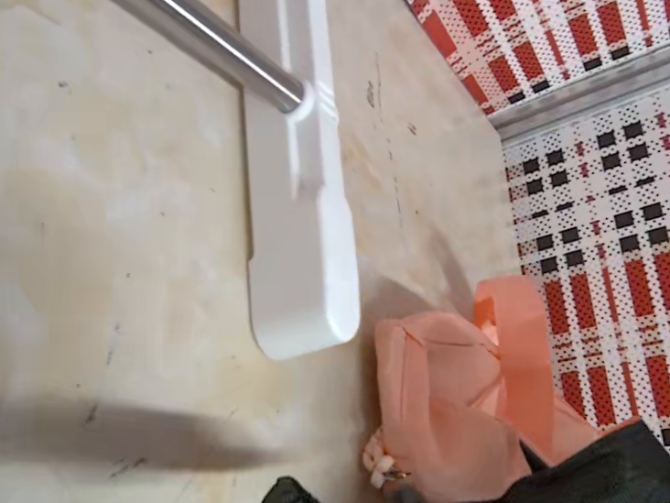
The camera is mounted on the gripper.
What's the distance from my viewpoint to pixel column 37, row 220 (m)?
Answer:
0.213 m.
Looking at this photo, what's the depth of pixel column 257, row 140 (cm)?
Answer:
Close to 31.9 cm.
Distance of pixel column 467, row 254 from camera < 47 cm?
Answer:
no
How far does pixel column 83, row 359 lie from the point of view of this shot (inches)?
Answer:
Its depth is about 8.4 in.
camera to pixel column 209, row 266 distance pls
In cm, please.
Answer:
The camera is 28.1 cm from pixel column 209, row 266.
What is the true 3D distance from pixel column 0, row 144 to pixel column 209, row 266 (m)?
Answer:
About 0.098 m apart.
